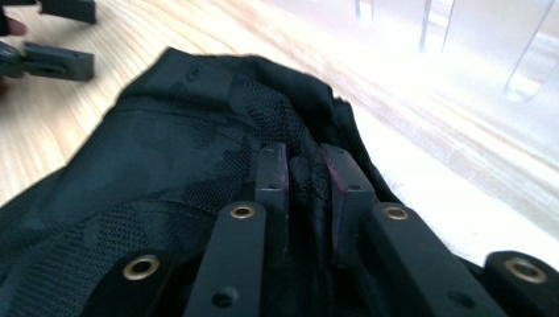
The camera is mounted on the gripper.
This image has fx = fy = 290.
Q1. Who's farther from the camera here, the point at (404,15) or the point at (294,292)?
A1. The point at (404,15).

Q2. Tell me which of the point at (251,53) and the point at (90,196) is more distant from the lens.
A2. The point at (251,53).

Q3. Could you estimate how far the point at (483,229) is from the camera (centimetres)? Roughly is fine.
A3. 12 centimetres.

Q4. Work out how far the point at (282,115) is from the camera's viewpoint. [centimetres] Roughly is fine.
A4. 11 centimetres.

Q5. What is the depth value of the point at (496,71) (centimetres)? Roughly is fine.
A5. 11 centimetres.

